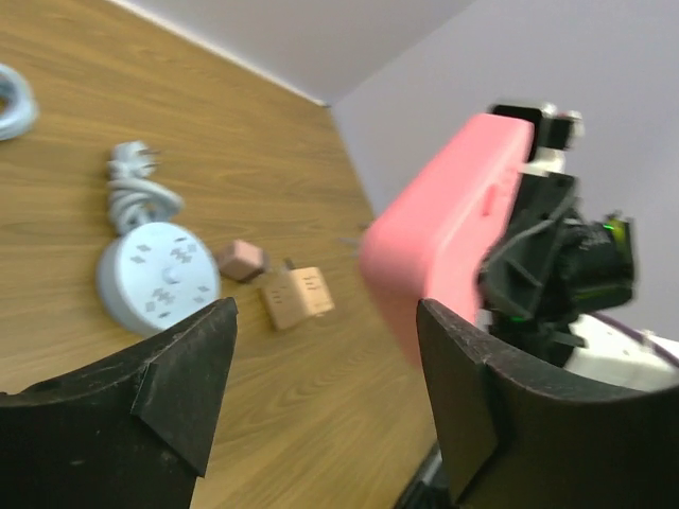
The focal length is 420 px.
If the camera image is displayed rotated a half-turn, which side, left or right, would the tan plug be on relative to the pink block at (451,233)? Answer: right
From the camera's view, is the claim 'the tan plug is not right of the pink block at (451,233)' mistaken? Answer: no
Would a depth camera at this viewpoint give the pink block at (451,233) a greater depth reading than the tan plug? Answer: no
